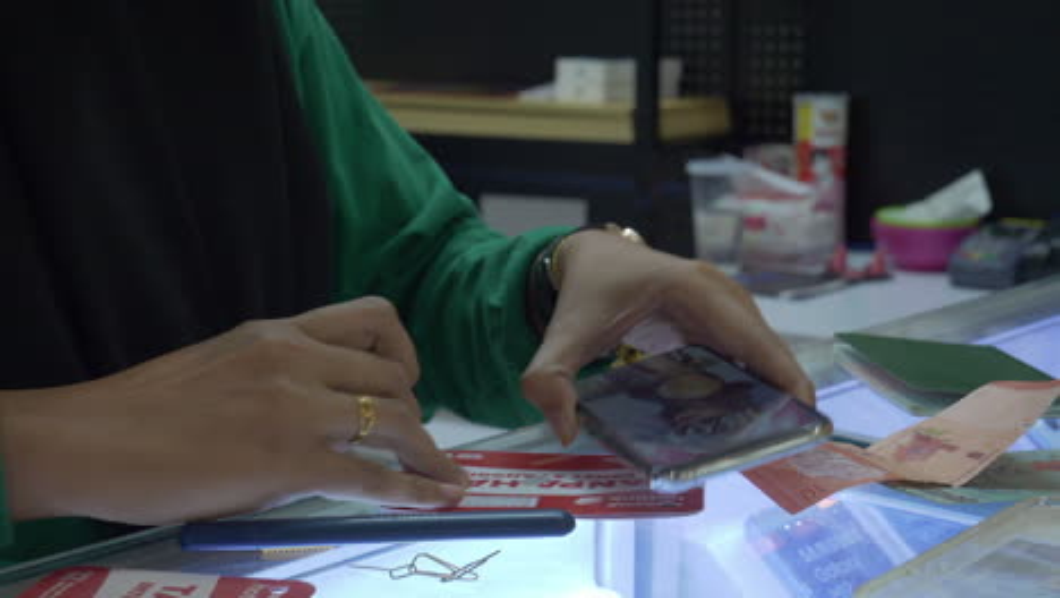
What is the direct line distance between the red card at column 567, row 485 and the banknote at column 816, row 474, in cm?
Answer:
11.7 cm
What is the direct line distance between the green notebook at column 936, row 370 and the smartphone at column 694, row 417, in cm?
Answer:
21.0 cm
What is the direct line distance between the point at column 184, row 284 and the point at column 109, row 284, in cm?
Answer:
6.7 cm
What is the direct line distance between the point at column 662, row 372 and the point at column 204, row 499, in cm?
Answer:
25.3 cm
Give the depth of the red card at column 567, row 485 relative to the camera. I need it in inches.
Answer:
35.9 in
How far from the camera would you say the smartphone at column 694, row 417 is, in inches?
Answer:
36.2 in
